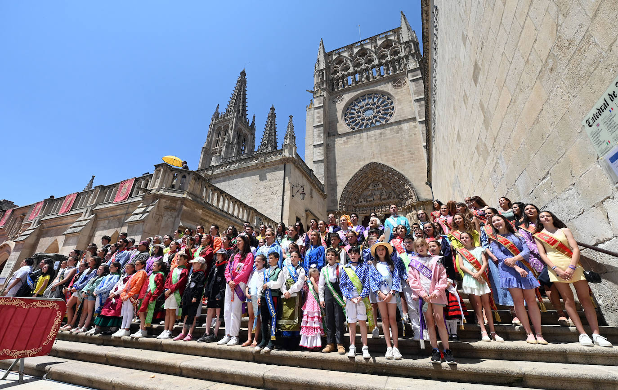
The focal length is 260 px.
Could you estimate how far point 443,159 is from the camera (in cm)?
1059

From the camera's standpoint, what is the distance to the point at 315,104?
22.8m

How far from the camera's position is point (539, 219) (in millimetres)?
3104

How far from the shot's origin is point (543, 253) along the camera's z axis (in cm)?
297

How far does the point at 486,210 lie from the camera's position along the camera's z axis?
3.98 m

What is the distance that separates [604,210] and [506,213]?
1378 mm

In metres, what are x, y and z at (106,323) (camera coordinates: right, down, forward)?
(-3.80, 2.41, 4.84)

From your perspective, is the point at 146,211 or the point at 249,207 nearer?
the point at 146,211

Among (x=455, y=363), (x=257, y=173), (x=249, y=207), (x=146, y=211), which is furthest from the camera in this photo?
(x=257, y=173)

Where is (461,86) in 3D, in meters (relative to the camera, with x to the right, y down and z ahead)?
(3.74, -2.68, 6.34)

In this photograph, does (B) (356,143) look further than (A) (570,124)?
Yes

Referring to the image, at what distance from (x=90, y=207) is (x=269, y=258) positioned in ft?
31.0

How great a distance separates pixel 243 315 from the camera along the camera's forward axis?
4.87 m

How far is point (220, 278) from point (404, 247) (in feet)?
10.3

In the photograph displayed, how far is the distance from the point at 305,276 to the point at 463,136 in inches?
234

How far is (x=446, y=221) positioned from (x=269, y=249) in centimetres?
347

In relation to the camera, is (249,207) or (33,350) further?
(249,207)

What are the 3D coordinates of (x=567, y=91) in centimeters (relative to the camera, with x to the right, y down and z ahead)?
(287, -115, 287)

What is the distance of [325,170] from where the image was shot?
20328 mm

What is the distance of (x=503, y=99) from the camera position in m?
4.32

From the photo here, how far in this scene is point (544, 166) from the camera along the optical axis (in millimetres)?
3480

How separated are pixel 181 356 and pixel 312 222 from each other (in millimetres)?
3216

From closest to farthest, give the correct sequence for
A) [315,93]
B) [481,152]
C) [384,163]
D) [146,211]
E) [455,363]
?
[455,363], [481,152], [146,211], [384,163], [315,93]
